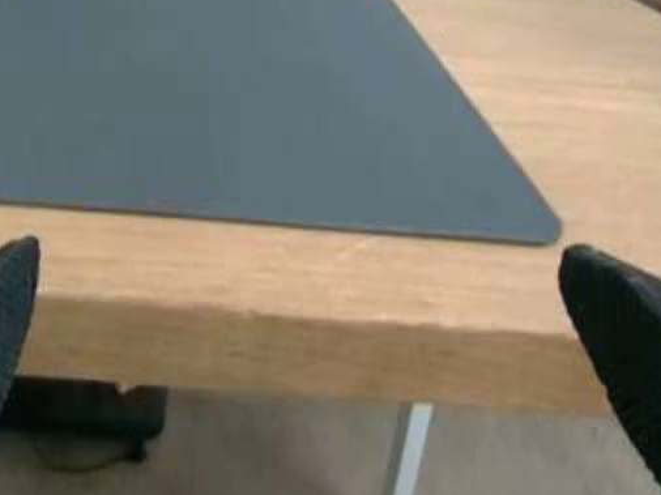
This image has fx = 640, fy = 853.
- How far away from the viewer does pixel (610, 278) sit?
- 11.3 cm
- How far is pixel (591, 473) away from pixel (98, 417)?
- 94.8 cm
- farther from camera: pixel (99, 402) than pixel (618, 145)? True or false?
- True
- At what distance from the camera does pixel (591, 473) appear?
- 131.8 cm
